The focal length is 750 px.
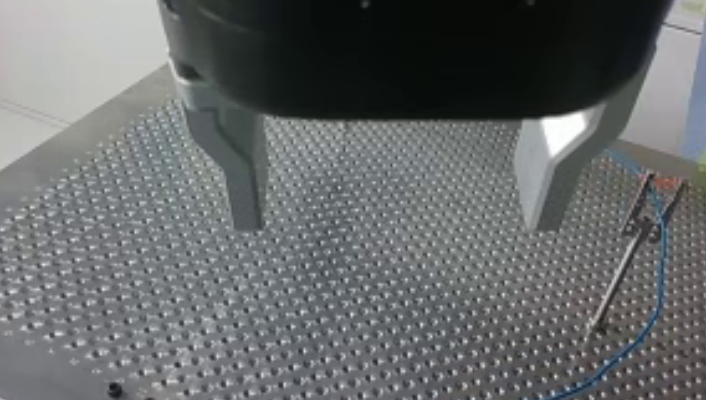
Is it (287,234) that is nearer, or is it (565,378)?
(565,378)

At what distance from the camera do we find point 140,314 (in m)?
0.627

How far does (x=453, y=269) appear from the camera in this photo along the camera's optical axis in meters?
0.745

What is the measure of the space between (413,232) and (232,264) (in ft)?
0.648

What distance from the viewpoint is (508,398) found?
0.622 m

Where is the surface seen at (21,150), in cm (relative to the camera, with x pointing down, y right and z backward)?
(-12.7, -85.0, -192.1)

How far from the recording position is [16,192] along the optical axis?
2.386 feet

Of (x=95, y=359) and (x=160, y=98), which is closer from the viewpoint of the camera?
(x=95, y=359)

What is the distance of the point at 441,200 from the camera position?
2.763ft

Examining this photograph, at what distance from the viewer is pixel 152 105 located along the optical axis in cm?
90.4

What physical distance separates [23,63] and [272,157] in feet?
4.422

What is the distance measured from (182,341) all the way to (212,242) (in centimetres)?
13.0

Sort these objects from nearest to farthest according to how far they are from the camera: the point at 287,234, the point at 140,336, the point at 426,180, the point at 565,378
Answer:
the point at 140,336 < the point at 565,378 < the point at 287,234 < the point at 426,180

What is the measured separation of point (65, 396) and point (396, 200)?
0.405 meters

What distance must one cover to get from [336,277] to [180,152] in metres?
0.249

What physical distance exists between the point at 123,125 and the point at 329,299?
34.5cm

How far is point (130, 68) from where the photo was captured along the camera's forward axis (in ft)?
5.975

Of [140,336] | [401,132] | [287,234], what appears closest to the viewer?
[140,336]

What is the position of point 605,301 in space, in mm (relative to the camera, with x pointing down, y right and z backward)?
(93, 230, -698)

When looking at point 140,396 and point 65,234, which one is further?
point 65,234

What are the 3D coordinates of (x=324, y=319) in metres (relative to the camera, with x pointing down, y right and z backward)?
(0.104, -0.025, -0.659)

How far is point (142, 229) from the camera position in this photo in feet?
2.343

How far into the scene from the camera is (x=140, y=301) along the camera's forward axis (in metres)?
0.640
